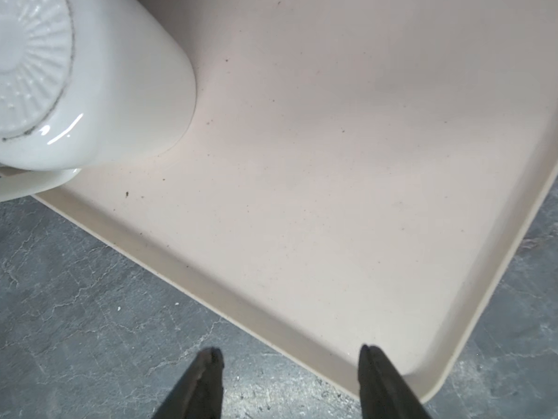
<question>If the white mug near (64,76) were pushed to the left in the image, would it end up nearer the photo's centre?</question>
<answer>no</answer>
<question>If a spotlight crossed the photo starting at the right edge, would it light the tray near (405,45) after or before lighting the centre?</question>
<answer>before</answer>
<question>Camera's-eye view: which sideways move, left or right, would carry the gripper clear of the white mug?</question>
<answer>right</answer>
